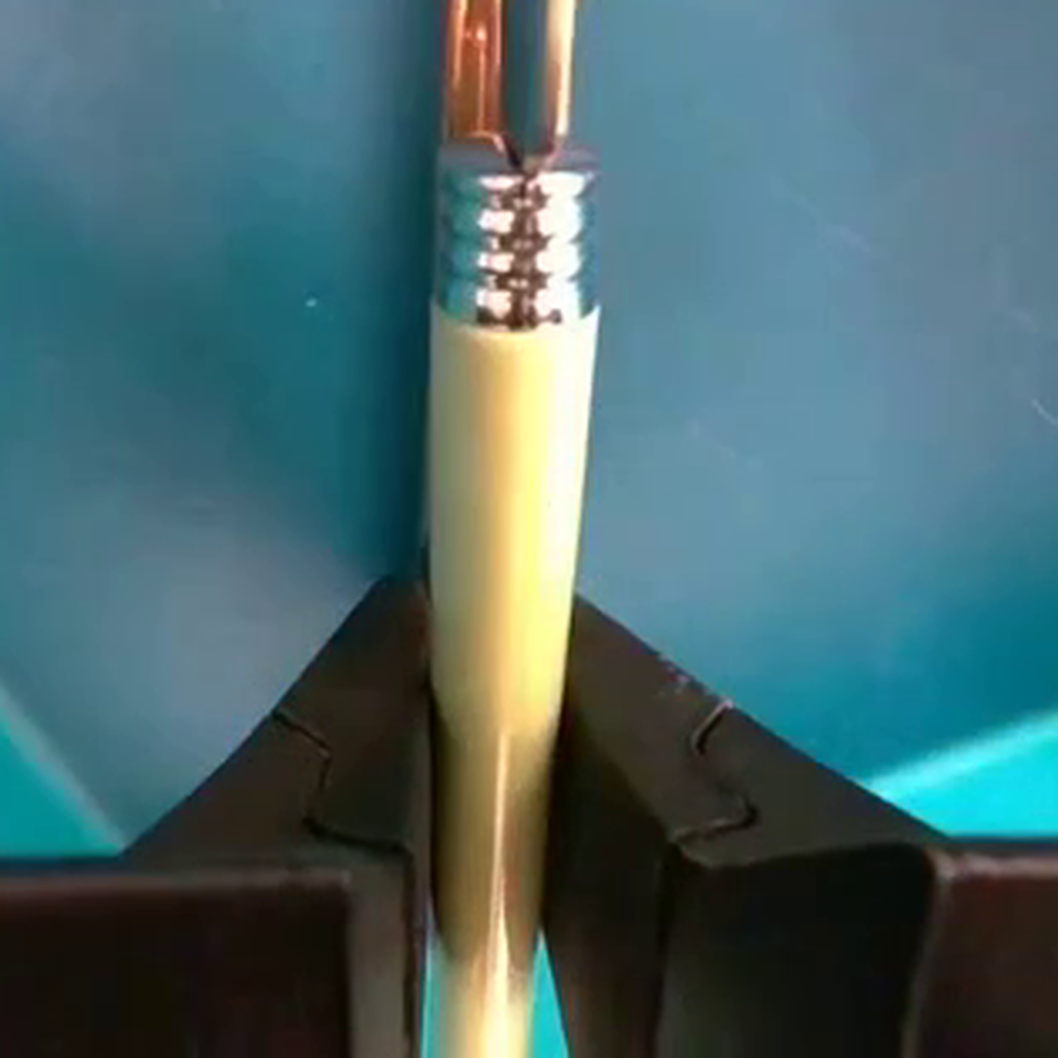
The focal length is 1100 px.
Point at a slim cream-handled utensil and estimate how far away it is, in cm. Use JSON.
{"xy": [508, 300], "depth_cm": 7.1}
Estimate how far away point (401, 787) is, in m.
0.065
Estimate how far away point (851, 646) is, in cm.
12.2
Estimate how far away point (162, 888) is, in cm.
3.4
